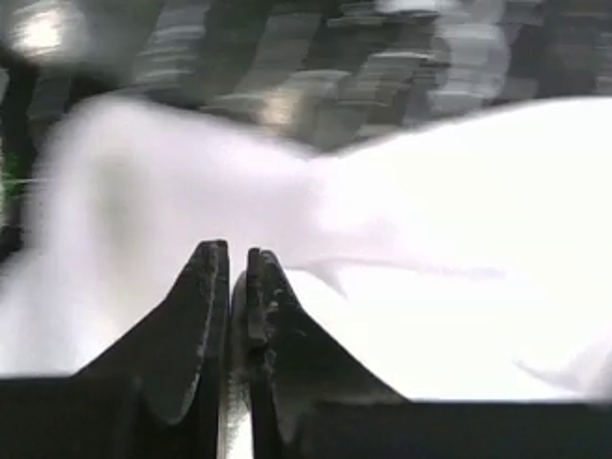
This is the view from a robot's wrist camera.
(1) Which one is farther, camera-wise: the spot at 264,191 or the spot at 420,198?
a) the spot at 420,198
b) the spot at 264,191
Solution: a)
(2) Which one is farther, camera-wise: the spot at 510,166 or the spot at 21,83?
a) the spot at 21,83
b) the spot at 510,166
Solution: b)
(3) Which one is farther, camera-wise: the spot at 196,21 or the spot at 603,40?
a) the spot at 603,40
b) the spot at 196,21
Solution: a)
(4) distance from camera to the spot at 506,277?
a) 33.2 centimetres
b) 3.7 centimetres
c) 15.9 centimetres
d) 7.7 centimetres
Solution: a)
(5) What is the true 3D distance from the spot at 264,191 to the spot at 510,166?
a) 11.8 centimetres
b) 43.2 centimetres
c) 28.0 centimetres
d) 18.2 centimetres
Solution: a)
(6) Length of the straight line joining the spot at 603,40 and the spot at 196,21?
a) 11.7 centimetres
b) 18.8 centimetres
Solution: b)
